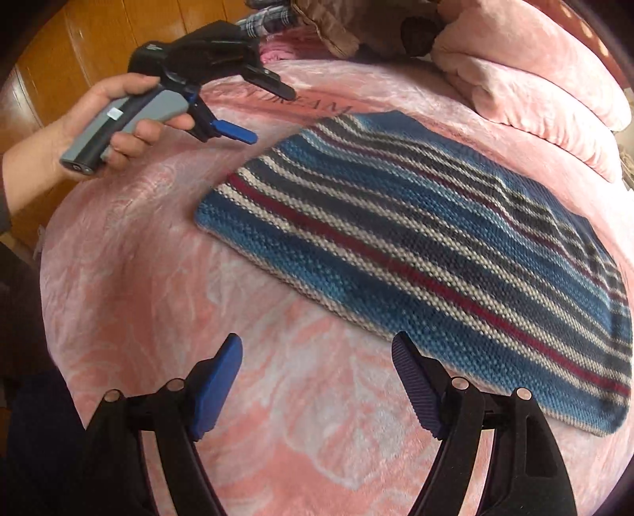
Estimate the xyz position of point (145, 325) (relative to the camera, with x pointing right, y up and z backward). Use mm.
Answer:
(-158, -51, -179)

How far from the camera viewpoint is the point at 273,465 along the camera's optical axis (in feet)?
0.418

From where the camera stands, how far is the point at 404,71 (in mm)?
462

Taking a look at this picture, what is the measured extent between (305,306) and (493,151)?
37.4 cm

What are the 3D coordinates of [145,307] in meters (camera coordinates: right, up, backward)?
(-0.164, -0.036, -0.188)

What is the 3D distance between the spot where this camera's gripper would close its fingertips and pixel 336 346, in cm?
4.3

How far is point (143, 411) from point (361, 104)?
461 millimetres

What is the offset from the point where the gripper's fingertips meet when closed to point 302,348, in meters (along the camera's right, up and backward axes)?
(-0.011, -0.019, -0.038)

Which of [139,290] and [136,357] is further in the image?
[139,290]

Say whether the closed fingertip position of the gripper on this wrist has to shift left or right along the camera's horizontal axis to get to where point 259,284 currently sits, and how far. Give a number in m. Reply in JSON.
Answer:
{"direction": "left", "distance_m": 0.048}

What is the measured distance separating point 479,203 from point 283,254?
176mm

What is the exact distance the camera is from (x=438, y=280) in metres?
0.154

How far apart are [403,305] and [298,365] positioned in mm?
84

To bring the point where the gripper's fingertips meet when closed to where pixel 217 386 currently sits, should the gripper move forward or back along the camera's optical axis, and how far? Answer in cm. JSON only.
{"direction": "back", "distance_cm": 5.0}

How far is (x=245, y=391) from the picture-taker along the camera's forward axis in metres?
0.155

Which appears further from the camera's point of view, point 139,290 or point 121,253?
point 121,253

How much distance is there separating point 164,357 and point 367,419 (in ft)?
0.548

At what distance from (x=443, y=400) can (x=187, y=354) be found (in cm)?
18.1

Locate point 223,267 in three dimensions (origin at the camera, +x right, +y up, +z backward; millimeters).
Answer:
(-83, 2, -205)

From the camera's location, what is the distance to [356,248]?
0.174m

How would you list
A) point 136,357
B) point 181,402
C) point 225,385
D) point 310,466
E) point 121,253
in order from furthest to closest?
point 121,253 > point 136,357 > point 310,466 > point 225,385 > point 181,402

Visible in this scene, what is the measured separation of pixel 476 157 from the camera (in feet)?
0.686

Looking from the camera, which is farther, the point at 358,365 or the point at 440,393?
the point at 358,365

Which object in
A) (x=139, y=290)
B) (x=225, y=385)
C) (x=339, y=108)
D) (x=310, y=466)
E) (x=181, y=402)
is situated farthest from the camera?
(x=339, y=108)

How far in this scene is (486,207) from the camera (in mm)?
172

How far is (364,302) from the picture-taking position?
16.4 centimetres

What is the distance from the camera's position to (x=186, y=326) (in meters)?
0.179
